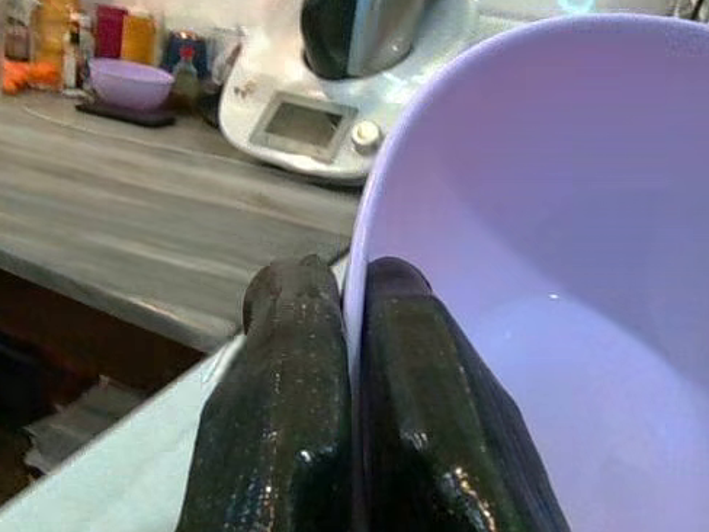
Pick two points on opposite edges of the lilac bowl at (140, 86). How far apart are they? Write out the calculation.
True span ~ 12.8 cm
Opposite edges: (90, 77), (169, 92)
Span in the image = sqrt((169 - 90)**2 + (92 - 77)**2) = 80 px
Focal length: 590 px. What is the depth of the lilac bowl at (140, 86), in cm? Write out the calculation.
Depth = focal length * true span / span in the image = 590 * 12.8 / 80 = 94.4 cm
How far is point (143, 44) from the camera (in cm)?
105.6
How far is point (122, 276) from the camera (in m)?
0.397
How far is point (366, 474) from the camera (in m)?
0.070
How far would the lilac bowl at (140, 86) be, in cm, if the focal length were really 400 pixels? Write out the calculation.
Depth = focal length * true span / span in the image = 400 * 12.8 / 80 = 64.0 cm
